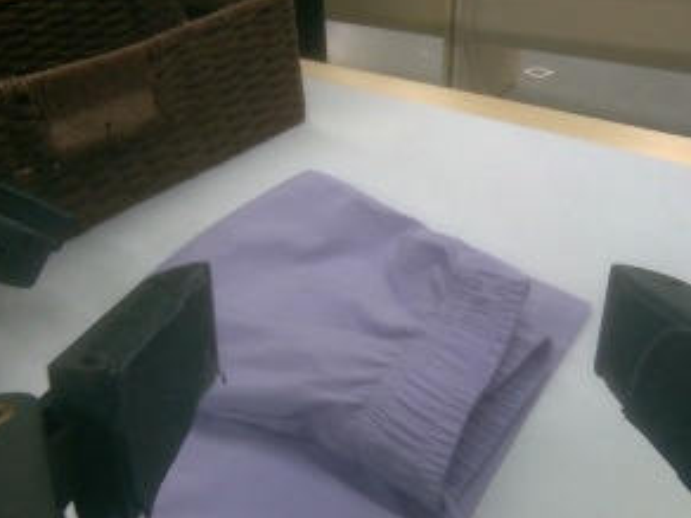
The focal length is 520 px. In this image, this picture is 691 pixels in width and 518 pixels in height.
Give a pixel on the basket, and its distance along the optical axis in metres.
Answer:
(95,102), 0.351 metres

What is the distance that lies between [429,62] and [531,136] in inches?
90.27

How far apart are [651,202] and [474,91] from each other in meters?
1.761

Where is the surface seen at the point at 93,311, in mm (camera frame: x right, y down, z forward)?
(-153, 31, 315)

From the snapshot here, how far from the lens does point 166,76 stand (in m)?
0.381

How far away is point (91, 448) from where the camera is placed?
0.066m

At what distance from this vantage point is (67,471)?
65 millimetres

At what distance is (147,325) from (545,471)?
7.68 inches

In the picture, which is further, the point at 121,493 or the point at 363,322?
the point at 363,322

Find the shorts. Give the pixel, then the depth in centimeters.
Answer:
(379, 339), 22.5 centimeters

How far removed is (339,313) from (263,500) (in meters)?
0.094

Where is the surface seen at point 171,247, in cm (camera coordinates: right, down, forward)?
(-12.0, -0.8, 36.0)

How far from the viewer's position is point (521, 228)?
0.347 metres

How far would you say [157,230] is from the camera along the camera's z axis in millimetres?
377

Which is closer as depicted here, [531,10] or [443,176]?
[443,176]

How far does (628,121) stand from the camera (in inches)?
76.05

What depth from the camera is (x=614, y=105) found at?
2044 millimetres

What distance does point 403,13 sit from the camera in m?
1.806

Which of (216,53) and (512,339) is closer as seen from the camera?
(512,339)
